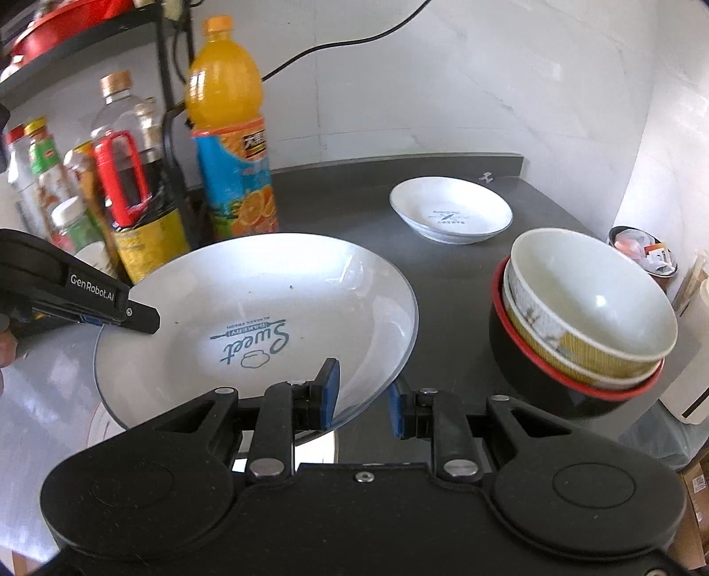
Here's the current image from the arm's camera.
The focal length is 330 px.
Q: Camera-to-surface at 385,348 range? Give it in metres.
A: 0.164
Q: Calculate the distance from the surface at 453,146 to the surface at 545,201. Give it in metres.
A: 0.204
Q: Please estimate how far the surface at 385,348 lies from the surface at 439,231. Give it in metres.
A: 0.259
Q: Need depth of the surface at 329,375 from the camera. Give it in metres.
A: 0.112
